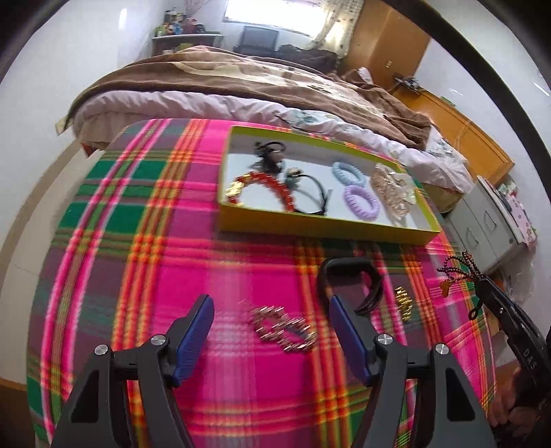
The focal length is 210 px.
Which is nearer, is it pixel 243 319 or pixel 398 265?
pixel 243 319

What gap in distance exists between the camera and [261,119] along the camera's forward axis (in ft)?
1.75

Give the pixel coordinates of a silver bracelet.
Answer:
(283, 327)

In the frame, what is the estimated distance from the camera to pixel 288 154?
28.2 centimetres

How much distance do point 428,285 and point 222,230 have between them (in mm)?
249

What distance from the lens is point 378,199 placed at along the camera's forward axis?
274 mm

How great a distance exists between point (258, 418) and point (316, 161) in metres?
0.31

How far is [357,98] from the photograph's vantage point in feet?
3.77

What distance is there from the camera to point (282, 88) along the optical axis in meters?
0.68

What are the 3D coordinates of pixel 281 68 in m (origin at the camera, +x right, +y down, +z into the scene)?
(0.063, -1.331, 1.228)

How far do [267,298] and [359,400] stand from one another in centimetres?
11.5

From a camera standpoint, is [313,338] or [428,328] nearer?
[313,338]

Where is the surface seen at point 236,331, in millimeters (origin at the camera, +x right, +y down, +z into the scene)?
(-26, 63, 138)

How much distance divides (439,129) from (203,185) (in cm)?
187.7

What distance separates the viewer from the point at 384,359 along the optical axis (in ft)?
0.21

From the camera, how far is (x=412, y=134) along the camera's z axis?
85.2 centimetres

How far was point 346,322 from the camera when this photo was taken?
91 millimetres

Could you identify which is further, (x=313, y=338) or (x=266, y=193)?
(x=266, y=193)
